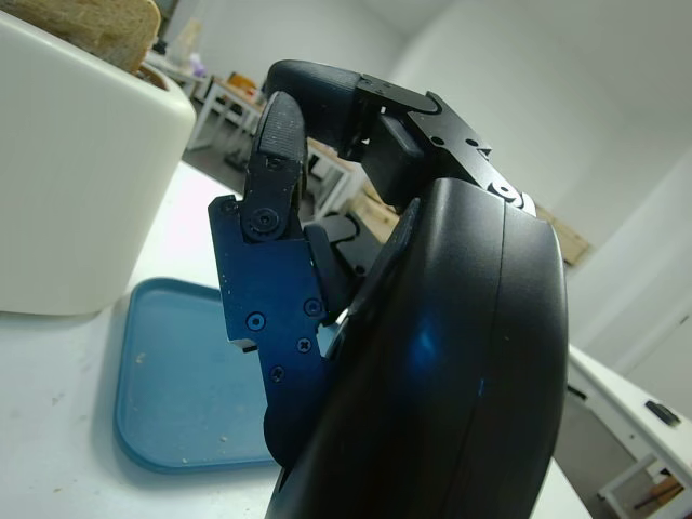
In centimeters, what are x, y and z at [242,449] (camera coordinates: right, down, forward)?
(-6.3, 13.0, 21.8)

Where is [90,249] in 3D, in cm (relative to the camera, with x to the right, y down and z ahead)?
(-15.5, -0.4, 20.4)

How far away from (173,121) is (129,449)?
181 mm

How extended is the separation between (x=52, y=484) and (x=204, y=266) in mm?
238

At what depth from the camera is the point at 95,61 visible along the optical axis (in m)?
0.15

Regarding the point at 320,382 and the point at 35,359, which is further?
the point at 35,359

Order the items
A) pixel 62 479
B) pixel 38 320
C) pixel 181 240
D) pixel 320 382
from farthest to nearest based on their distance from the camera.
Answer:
pixel 181 240
pixel 38 320
pixel 62 479
pixel 320 382

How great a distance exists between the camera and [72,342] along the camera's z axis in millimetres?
213

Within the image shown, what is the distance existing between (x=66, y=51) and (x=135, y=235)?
109mm

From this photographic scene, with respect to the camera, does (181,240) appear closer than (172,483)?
No

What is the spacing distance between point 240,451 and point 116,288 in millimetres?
145

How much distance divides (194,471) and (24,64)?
0.22 metres

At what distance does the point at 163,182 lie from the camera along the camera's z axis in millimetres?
204

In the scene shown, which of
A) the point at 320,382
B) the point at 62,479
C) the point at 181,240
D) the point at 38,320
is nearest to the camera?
the point at 320,382

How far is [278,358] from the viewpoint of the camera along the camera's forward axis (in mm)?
71

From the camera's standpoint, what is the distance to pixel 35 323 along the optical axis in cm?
20.8

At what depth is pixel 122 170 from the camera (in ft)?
0.60

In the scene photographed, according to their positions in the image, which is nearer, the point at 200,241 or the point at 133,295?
the point at 133,295

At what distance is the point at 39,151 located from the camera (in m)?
0.16

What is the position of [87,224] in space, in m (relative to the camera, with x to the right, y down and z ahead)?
(-0.149, -0.019, 0.193)

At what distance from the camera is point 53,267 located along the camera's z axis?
19.7 centimetres

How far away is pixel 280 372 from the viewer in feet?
0.23

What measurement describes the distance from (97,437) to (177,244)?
232 millimetres
